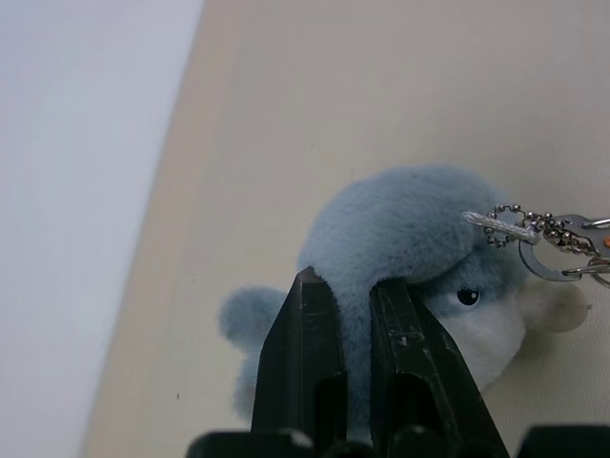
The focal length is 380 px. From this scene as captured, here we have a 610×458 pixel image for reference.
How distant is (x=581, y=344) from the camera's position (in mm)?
115

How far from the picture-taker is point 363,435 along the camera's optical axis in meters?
0.074

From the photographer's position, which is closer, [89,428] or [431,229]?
[431,229]

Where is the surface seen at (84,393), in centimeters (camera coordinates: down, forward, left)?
(22.3, 51.1, 30.3)

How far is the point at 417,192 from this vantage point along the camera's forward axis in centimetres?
9.0

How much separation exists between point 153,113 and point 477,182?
1.661 ft

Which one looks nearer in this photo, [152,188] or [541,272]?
[541,272]

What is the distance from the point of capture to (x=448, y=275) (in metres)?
0.091

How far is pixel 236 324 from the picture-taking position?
0.095 meters

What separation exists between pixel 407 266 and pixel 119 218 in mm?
501

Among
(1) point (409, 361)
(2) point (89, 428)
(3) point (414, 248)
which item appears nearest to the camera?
(1) point (409, 361)

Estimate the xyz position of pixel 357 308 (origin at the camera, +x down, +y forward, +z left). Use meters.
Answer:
(0.016, 0.079, -0.011)

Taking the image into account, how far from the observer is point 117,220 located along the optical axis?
1.646ft

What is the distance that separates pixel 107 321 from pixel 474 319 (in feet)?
1.751

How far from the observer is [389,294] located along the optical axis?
7.8 centimetres

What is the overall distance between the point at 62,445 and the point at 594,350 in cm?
62.5

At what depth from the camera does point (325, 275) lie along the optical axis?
3.30 inches

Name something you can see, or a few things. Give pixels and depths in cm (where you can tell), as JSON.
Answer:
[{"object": "grey-blue plush toy", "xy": [410, 229], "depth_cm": 8.5}, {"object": "bead chain", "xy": [534, 226]}]
